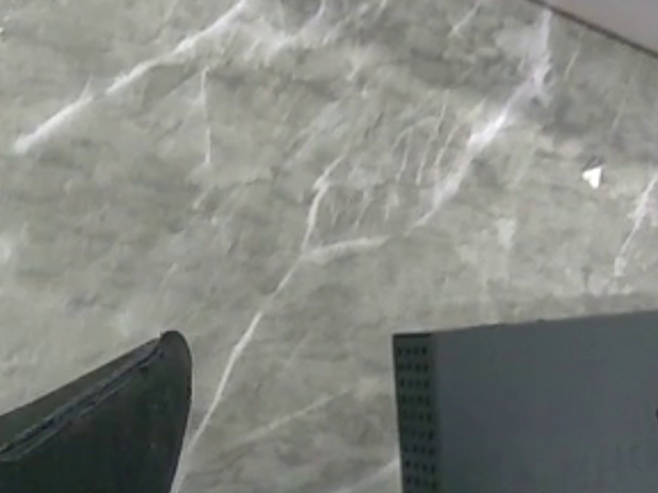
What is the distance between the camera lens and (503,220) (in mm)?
308

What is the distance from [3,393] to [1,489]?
0.493ft

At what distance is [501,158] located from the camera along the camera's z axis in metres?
0.31

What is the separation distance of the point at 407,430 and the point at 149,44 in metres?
0.14

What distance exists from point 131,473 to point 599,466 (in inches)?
7.81

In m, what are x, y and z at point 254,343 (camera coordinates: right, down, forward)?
(-0.021, 0.028, 0.266)

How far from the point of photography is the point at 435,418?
0.859 ft

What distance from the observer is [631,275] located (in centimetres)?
33.1

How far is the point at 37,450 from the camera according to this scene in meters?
0.10

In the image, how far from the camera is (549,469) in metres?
0.28

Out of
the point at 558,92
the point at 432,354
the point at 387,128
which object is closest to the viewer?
the point at 432,354

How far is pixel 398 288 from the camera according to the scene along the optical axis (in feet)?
0.94

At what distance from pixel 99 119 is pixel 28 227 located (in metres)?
0.04

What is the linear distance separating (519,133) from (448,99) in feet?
0.10

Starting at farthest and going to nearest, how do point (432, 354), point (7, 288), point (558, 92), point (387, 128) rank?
point (558, 92) > point (387, 128) > point (432, 354) > point (7, 288)

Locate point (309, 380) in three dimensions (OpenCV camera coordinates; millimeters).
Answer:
(-5, 40, 271)

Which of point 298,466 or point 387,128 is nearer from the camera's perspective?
point 298,466

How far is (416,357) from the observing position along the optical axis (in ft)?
0.89

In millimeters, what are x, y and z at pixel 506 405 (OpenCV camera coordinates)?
(55, 49, 270)

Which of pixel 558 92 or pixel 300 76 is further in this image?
pixel 558 92

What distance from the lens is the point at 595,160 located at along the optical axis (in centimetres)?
32.8

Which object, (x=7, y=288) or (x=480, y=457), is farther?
(x=480, y=457)

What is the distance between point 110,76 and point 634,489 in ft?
0.69
